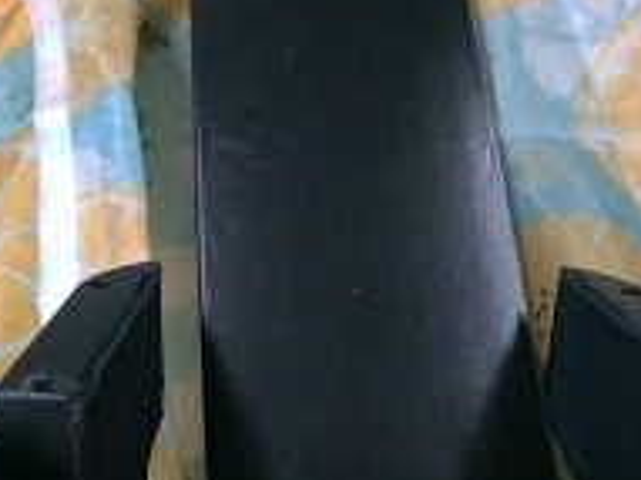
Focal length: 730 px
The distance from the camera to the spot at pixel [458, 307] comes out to 101mm.
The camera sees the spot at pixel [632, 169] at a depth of 137mm.
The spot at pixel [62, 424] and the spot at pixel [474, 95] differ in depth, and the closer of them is the spot at pixel [62, 424].
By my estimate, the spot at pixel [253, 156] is 118mm from the camera.
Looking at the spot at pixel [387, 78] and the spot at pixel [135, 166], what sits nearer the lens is the spot at pixel [387, 78].
